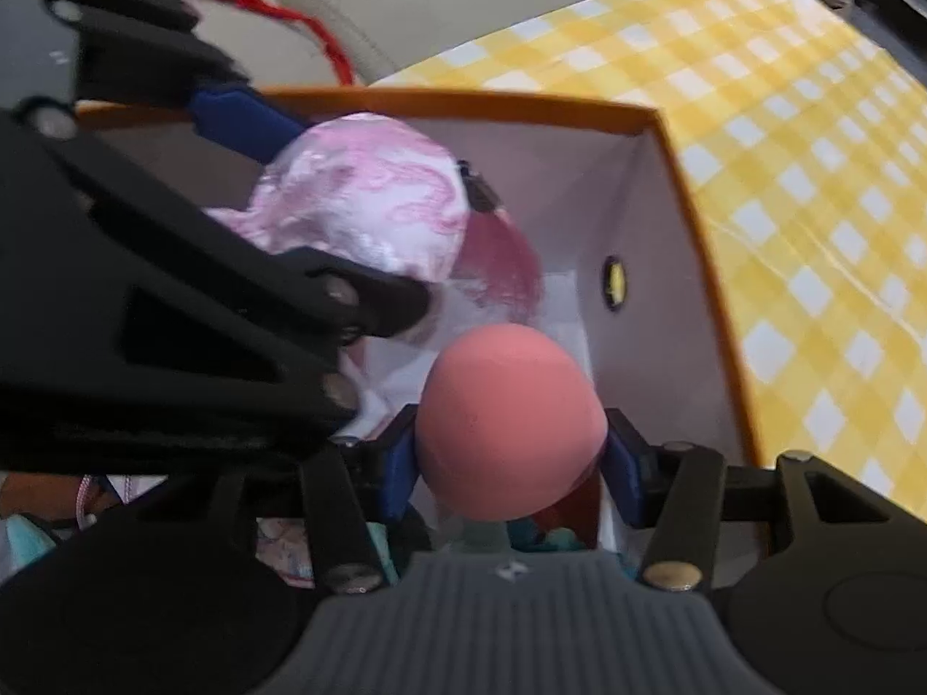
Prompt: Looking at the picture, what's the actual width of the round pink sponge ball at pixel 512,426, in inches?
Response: 1.8 inches

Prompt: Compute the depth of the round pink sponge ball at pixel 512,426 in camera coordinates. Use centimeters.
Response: 12.1 centimeters

